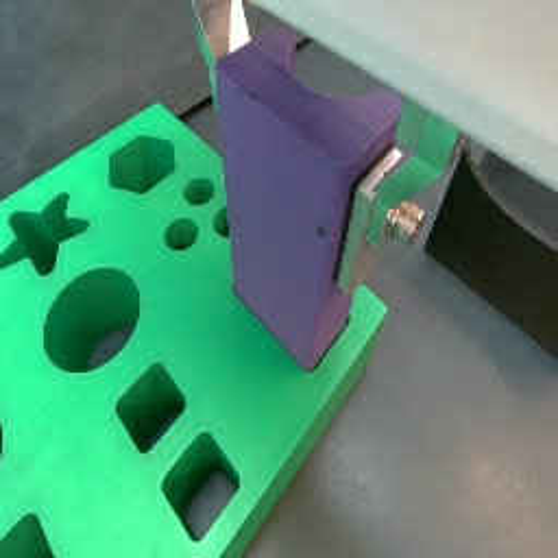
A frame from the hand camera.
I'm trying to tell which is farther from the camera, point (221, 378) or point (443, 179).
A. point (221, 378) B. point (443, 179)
B
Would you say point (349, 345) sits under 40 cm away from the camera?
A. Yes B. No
A
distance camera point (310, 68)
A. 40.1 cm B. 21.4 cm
A
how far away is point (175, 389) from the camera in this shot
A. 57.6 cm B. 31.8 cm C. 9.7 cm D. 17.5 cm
D
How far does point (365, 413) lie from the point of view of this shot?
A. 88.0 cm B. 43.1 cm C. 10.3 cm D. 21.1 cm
D
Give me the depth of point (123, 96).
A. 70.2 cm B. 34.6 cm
B
